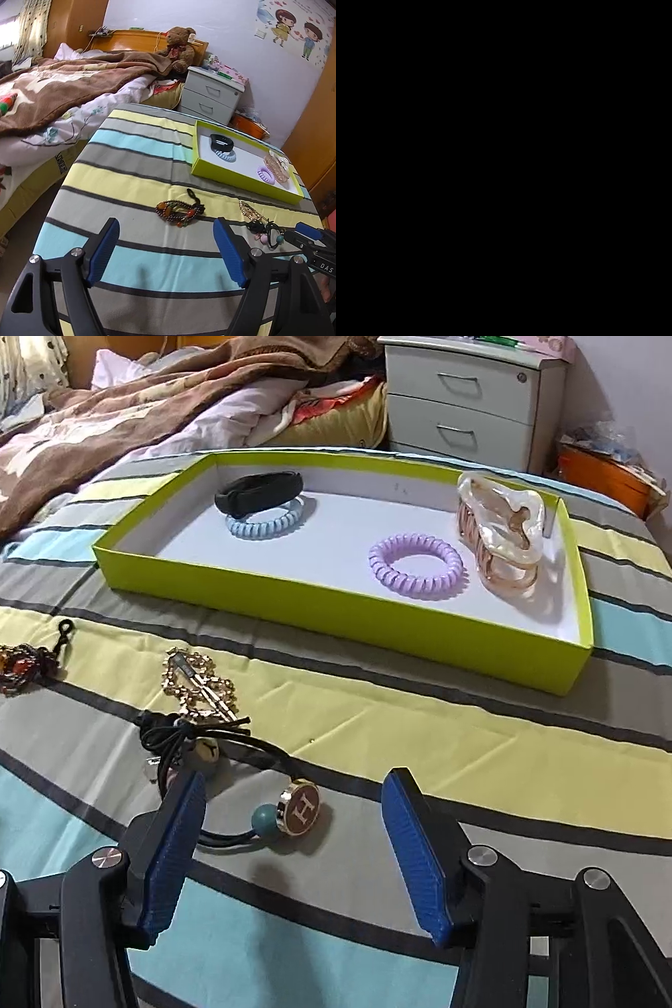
- nearer to lens (the surface at column 247, row 975 / the grey nightstand seen at column 473, row 396): the surface at column 247, row 975
- range the gold clip seen at column 198, row 685 to the grey nightstand seen at column 473, row 396: 94.0cm
- camera proximity the surface at column 178, row 793 vs the surface at column 379, row 738: the surface at column 178, row 793
- the gold clip seen at column 198, row 685 depth from viewpoint: 18.1cm
